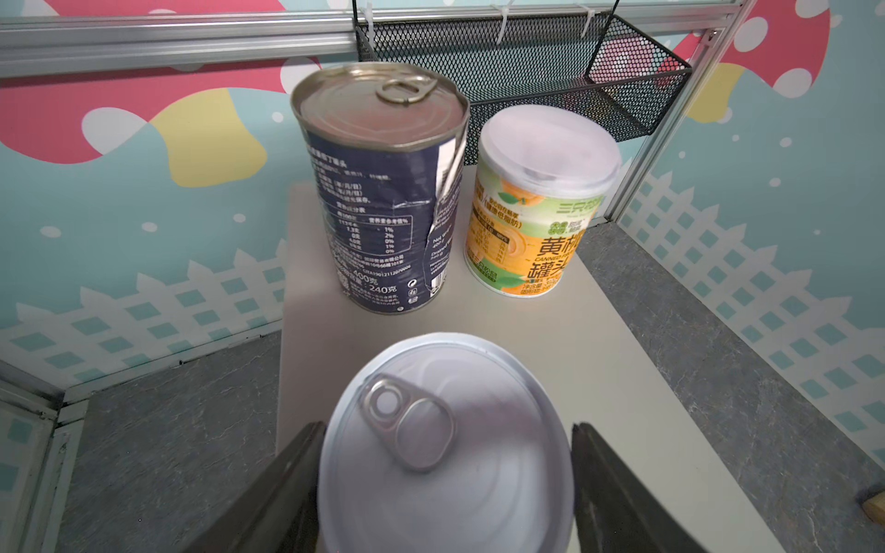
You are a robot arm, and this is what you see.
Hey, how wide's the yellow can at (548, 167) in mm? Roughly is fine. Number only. 67
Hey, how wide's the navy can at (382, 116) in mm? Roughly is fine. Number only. 66
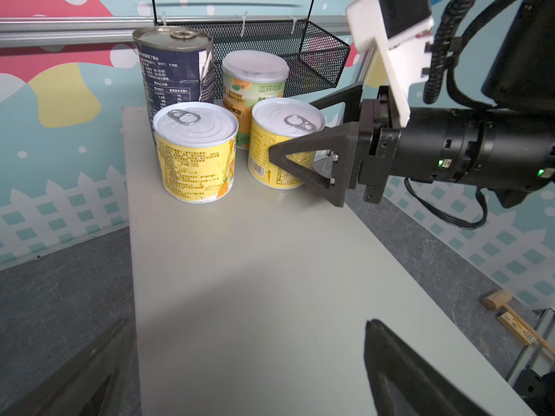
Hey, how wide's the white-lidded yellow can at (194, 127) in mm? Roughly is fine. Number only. 68
